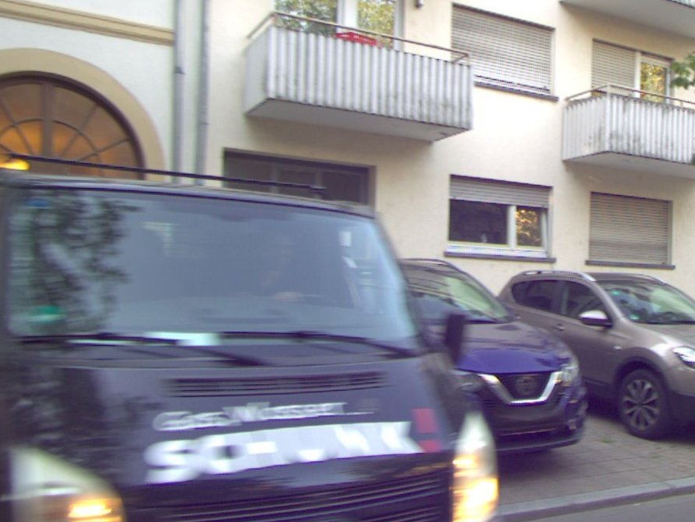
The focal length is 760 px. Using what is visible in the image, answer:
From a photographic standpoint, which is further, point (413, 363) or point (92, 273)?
point (92, 273)

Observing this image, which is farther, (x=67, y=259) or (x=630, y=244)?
(x=630, y=244)

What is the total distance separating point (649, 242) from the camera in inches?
569

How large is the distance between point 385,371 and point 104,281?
185cm

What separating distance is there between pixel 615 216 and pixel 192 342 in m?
12.6

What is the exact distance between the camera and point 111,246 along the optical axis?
428 cm

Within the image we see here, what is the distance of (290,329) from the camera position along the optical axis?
326 centimetres

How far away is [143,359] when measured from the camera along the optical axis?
2814 mm

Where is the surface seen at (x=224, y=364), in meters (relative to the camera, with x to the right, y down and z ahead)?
(-0.44, 0.37, 2.91)

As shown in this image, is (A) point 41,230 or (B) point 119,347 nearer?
(B) point 119,347

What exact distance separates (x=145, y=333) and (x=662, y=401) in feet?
18.3

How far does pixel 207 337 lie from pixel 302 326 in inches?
14.2

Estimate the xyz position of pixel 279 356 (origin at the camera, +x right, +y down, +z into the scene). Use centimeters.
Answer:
(-25, 35, 301)

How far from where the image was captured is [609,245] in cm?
1403

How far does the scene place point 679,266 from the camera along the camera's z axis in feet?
48.0

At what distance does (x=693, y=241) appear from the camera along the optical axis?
48.5 feet

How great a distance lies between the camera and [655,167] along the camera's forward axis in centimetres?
1424

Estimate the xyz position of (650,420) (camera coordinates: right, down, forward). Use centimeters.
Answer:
(302, 154, 724)

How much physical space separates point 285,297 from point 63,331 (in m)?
1.11

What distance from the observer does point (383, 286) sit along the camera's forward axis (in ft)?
13.1

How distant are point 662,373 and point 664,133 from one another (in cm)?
714

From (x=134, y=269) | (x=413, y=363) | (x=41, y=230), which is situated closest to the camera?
(x=413, y=363)

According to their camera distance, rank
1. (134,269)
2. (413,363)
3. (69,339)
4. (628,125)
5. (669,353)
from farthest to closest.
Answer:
(628,125)
(669,353)
(134,269)
(413,363)
(69,339)
